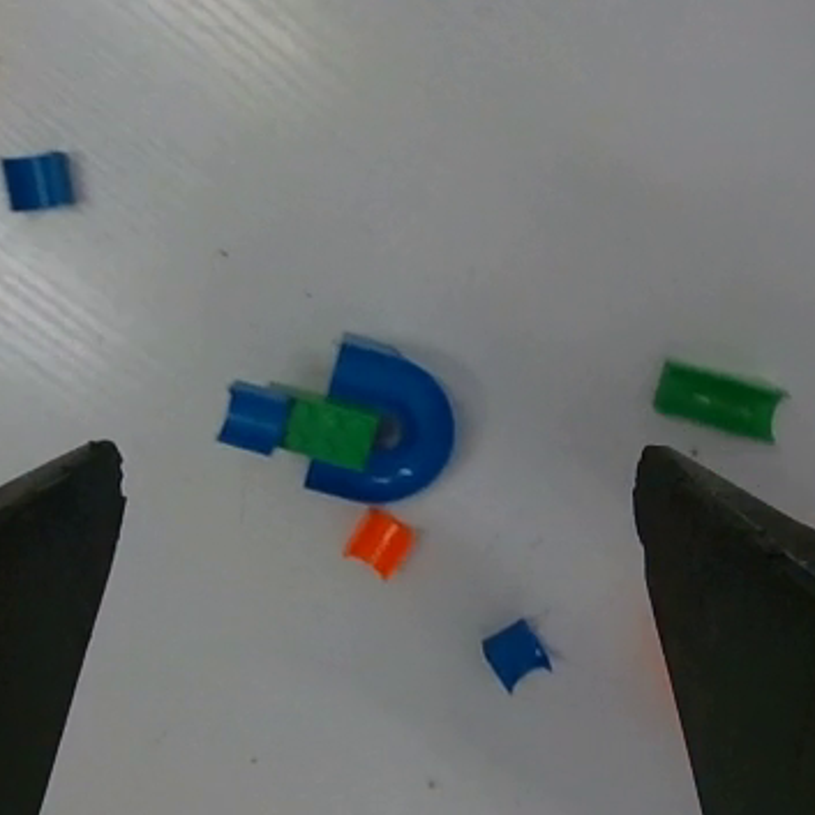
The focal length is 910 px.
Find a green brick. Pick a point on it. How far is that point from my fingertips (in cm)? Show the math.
Where the fingertips would meet: at (373, 464), depth: about 14.9 cm
Green brick: at (333, 432), depth: about 24.8 cm
Forward = object depth - fingertip depth = 24.8 - 14.9 = 9.9 cm
Right of the fingertips: about -1.5 cm
Down from the fingertips: about 0.4 cm
Distance = sqrt(forward^2 + right^2 + down^2) = sqrt(9.9^2 + (-1.5)^2 + 0.4^2) = 10.0 cm
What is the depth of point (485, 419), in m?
0.28
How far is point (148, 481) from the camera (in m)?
0.28
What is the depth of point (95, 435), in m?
0.28
